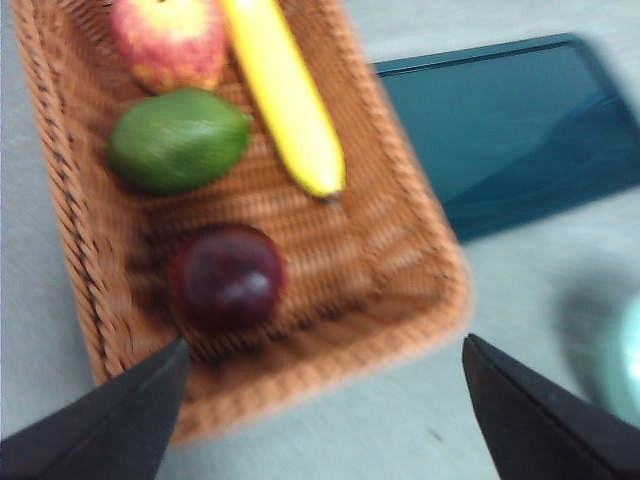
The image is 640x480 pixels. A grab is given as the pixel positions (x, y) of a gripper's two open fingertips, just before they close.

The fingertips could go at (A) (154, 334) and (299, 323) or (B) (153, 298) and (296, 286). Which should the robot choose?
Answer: B

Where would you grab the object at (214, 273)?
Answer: [[147, 278], [300, 291]]

